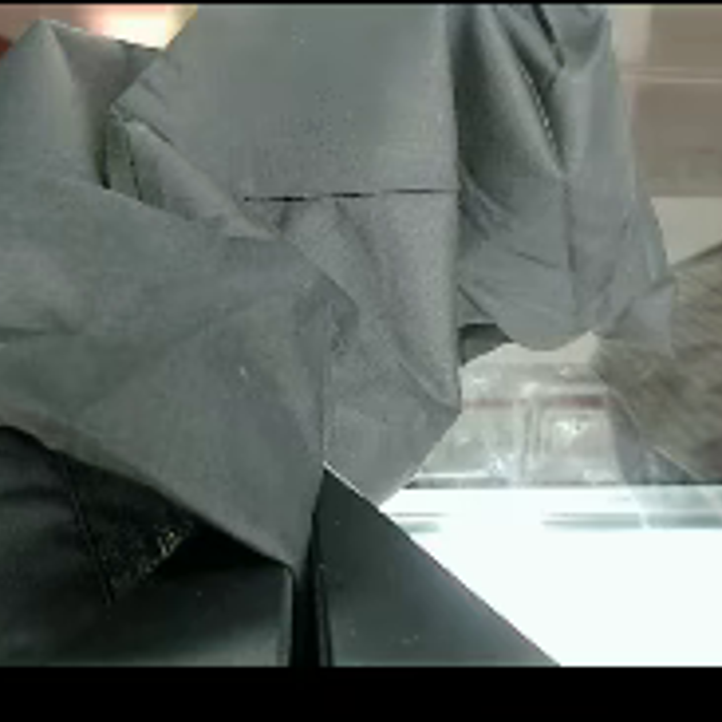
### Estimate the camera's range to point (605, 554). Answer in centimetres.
40.5 centimetres

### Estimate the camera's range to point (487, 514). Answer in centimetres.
39.7 centimetres

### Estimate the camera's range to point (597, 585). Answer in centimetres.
40.3 centimetres

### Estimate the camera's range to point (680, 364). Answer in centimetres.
38.7 centimetres

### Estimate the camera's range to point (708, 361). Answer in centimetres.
38.7 centimetres

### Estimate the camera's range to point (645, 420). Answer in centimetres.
39.4 centimetres

